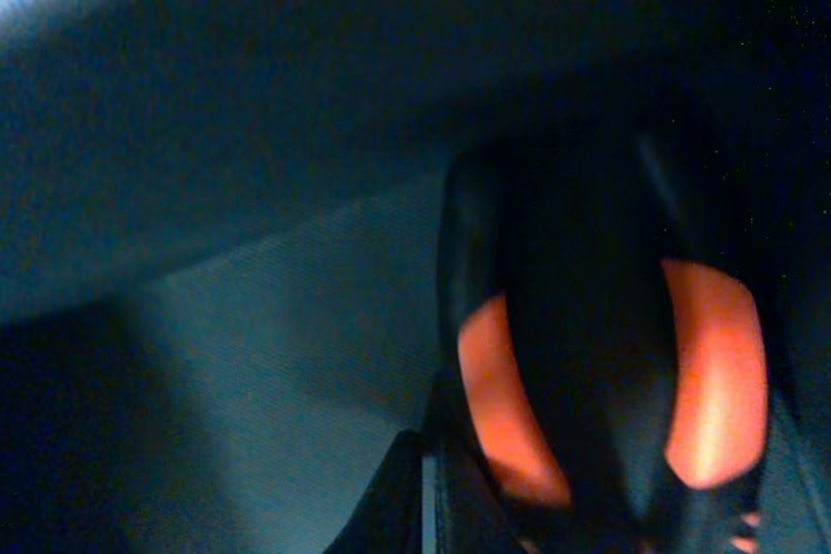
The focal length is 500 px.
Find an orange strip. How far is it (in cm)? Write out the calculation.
Location: (527, 470)
Edges: (473, 314), (537, 504)
Size in pixels = sqrt((537 - 473)^2 + (504 - 314)^2) = 200 px
Actual size: about 3.3 cm
Depth = focal length * actual size / size in pixels = 500 * 3.3 / 200 = 8.2 cm
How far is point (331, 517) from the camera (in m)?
0.106
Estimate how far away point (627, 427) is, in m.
0.092
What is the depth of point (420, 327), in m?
0.101
